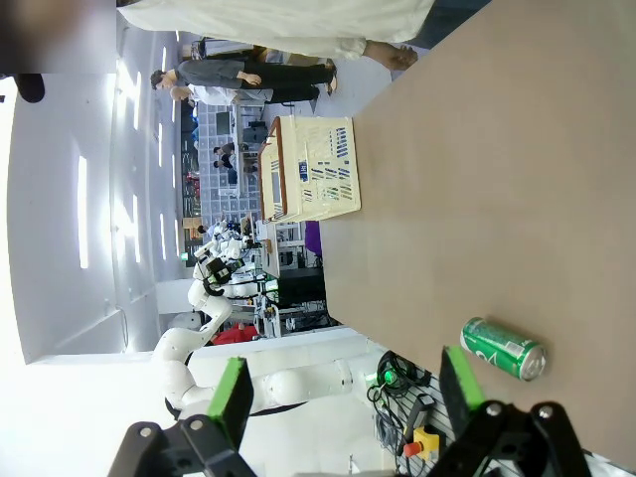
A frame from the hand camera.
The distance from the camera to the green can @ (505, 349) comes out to 0.40 m.
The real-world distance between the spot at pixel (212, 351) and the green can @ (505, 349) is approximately 1.91 m.
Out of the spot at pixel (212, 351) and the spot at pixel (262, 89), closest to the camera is the spot at pixel (212, 351).
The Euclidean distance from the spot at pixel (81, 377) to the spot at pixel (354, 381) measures 1.65 m.
